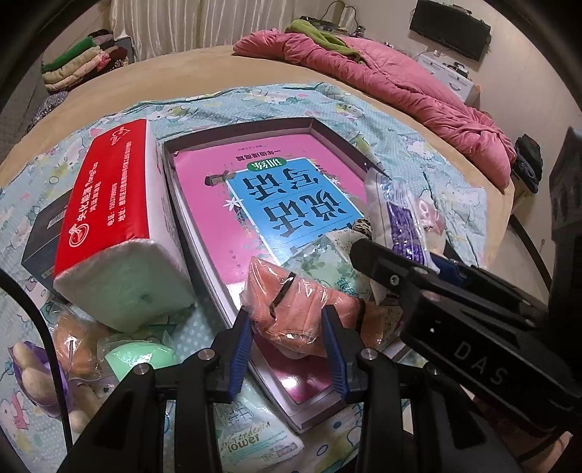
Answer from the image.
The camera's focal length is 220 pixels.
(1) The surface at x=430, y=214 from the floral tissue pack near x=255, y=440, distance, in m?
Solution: Going straight from the surface at x=430, y=214 to the floral tissue pack near x=255, y=440 covers 0.213m.
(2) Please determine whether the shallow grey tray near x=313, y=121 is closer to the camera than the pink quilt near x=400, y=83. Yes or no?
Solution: Yes
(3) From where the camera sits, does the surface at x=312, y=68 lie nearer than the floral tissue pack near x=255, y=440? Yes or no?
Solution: No
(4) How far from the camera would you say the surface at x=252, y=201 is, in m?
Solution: From where the picture was taken, the surface at x=252, y=201 is about 0.215m away.
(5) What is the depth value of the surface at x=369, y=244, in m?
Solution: The distance from the camera to the surface at x=369, y=244 is 0.116m.
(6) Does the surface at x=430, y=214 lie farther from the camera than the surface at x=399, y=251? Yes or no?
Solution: Yes
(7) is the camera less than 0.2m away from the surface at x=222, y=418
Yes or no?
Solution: Yes
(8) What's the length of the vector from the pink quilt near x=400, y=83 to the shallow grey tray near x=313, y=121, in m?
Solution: Measured in 3D, the distance from the pink quilt near x=400, y=83 to the shallow grey tray near x=313, y=121 is 0.534m.
